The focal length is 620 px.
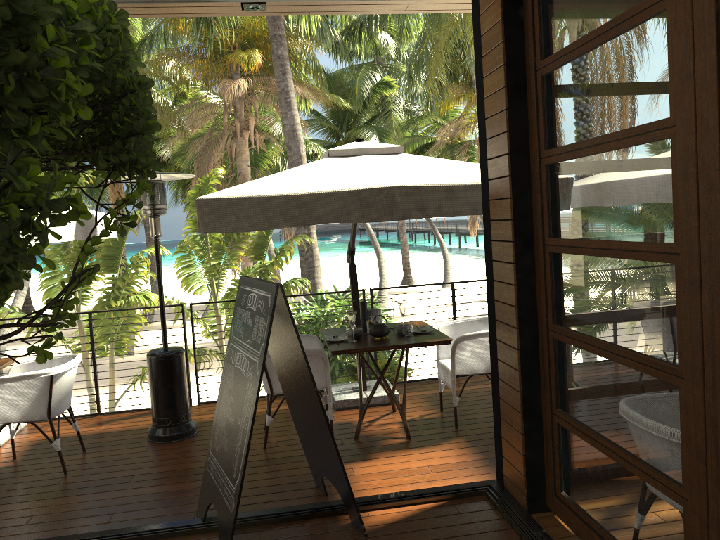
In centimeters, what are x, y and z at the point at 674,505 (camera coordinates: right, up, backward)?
(119, -94, -236)

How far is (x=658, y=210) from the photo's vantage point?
233 cm

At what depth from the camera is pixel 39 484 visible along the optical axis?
431 cm

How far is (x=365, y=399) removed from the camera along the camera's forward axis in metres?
5.60

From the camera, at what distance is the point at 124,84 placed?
1.10 metres

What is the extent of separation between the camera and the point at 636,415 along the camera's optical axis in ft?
8.42

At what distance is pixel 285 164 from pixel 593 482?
977 inches

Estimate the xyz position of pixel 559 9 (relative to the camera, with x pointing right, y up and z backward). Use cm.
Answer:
(95, 118, -296)

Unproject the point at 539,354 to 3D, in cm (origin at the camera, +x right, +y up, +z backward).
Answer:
(98, -52, -340)

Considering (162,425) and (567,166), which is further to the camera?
(162,425)

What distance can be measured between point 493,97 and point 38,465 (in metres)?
4.17

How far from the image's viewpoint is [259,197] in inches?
147

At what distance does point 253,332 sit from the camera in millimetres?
3286

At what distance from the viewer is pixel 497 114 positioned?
135 inches

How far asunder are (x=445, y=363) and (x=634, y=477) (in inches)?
101

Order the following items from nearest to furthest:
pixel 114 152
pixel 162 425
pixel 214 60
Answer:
pixel 114 152 → pixel 162 425 → pixel 214 60

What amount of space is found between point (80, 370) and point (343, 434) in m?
15.1

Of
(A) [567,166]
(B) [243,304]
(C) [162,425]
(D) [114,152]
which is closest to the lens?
(D) [114,152]

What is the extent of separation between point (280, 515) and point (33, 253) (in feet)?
10.3

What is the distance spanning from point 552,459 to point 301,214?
6.48ft

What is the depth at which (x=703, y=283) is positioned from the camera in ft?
6.83

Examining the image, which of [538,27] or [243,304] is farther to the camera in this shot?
[243,304]

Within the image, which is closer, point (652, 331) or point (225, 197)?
point (652, 331)
